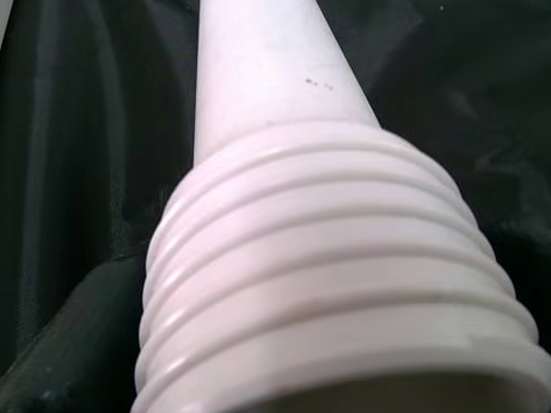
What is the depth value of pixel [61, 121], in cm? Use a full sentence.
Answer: In camera coordinates, pixel [61, 121] has a depth of 17.9 cm.
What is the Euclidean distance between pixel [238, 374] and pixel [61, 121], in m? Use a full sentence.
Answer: A string stretched from pixel [238, 374] to pixel [61, 121] would measure 0.157 m.
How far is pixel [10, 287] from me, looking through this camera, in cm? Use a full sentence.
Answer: The estimated depth of pixel [10, 287] from the camera is 13.5 cm.
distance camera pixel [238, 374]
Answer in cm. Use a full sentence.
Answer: Pixel [238, 374] is at a depth of 5.0 cm.
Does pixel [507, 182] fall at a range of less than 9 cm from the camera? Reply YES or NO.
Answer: NO
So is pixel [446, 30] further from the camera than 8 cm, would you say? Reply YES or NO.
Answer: YES
